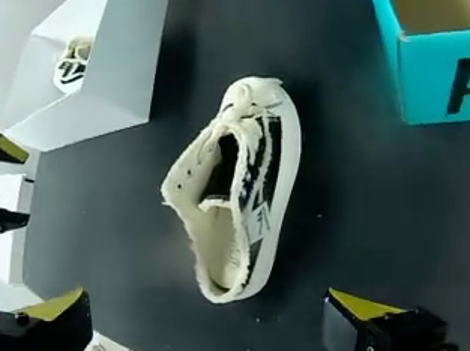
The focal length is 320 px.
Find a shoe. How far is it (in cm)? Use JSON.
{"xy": [248, 174], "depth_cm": 29.6}
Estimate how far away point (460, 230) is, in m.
0.237
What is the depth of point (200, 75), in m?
0.469
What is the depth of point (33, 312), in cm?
7.8
